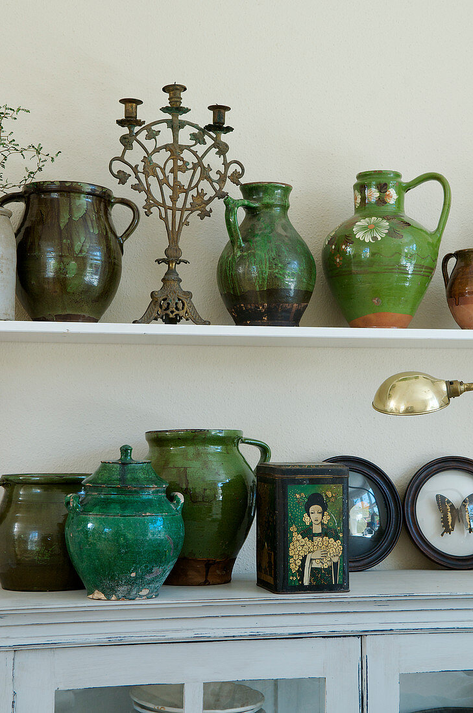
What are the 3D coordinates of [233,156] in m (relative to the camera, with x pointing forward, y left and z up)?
(1.38, 0.01, 0.40)

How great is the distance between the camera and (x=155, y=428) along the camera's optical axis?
1.33m

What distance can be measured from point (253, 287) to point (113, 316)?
29 cm

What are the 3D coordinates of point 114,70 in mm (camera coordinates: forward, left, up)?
(1353, 236, 554)

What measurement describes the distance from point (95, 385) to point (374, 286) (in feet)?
1.80

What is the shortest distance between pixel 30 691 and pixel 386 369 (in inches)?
33.9

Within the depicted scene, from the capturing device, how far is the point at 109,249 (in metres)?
1.19

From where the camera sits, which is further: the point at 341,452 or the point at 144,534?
the point at 341,452

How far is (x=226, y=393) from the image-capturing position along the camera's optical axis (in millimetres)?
1362

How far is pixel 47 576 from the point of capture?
1121mm

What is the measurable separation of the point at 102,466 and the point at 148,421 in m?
0.23

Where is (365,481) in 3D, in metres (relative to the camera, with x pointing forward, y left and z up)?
(1.37, -0.25, -0.24)

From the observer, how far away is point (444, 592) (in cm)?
114

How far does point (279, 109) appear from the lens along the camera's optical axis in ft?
4.64

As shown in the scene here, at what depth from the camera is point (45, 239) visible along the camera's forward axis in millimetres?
1148

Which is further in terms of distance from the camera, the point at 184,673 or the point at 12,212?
the point at 12,212

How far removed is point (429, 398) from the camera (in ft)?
3.56

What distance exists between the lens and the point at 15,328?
111cm

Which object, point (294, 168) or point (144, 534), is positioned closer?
point (144, 534)

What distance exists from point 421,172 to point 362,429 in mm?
550

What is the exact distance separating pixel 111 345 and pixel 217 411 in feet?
0.78
